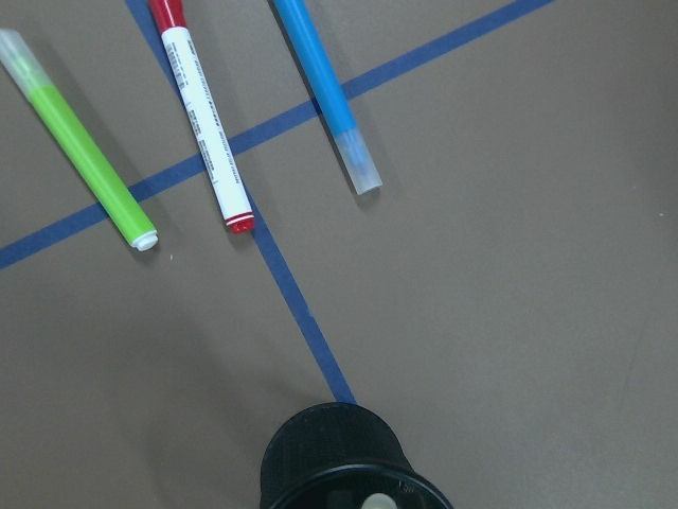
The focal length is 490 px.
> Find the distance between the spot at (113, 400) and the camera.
Estimated at 26.8cm.
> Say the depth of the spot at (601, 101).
The depth is 30.3cm.
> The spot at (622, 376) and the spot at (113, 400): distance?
I'd say 29.9cm.
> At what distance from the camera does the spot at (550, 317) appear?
29.7cm, roughly.
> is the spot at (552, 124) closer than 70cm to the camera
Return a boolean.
true
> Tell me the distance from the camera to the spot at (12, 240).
Roughly 26.4cm from the viewpoint.
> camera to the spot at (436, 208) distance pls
29.1cm or so.
